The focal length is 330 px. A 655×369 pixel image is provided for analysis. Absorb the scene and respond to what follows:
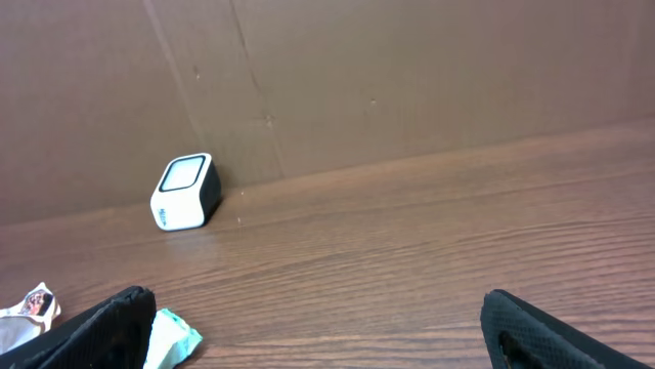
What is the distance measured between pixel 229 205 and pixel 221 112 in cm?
17.5

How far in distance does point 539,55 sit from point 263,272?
541 mm

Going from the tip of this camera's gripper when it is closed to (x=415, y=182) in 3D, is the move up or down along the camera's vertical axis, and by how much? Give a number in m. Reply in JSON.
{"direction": "up", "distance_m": 0.035}

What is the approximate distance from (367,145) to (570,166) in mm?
315

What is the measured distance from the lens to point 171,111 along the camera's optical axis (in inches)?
24.68

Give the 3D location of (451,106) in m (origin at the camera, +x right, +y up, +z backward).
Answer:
(0.222, 0.134, -0.578)

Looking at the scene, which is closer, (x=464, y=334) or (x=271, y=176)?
(x=464, y=334)

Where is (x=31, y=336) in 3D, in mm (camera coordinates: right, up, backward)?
(-330, -173, -371)

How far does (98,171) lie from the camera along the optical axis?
0.704m

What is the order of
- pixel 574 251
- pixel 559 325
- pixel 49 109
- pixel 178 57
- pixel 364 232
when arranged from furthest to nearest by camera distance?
pixel 49 109 → pixel 178 57 → pixel 364 232 → pixel 574 251 → pixel 559 325

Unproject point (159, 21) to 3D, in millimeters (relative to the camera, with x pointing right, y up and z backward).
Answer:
(-279, 273, -556)

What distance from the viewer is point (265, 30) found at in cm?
54.9

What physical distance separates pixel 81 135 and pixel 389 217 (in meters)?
0.638

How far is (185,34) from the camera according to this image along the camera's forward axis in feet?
1.842

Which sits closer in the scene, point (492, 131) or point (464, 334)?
point (464, 334)

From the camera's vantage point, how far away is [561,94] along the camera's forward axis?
1.816 feet

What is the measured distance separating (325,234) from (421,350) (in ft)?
0.690

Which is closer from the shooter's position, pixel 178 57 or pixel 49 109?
pixel 178 57

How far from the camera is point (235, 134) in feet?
2.088

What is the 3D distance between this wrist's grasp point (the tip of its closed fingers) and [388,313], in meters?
0.245

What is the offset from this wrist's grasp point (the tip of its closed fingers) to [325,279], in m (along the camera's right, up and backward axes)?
(0.002, -0.074, -0.281)

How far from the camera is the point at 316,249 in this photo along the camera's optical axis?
1.411ft

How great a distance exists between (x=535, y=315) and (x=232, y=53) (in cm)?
59.3

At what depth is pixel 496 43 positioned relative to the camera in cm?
52.9

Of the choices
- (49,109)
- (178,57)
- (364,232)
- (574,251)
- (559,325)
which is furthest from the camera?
(49,109)

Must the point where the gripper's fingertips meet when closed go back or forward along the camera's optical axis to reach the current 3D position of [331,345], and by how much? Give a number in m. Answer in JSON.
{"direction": "forward", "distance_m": 0.202}

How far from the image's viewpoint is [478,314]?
29.3 cm
